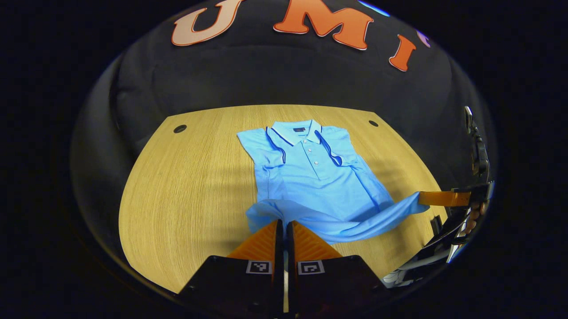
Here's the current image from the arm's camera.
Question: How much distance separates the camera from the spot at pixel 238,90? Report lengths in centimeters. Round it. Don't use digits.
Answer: Forty-nine centimetres

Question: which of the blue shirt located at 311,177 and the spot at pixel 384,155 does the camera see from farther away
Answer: The spot at pixel 384,155

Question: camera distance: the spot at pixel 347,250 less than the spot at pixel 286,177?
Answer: Yes

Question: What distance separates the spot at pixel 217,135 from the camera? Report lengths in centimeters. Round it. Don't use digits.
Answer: Forty-two centimetres

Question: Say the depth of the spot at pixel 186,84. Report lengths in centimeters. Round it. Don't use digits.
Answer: Forty centimetres

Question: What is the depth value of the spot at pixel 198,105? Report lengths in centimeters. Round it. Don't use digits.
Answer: Fifty-one centimetres

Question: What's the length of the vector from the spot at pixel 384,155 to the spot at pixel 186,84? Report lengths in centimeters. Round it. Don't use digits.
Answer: Eighty-four centimetres

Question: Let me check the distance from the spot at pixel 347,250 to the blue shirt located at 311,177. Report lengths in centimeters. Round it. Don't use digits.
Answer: Twenty centimetres

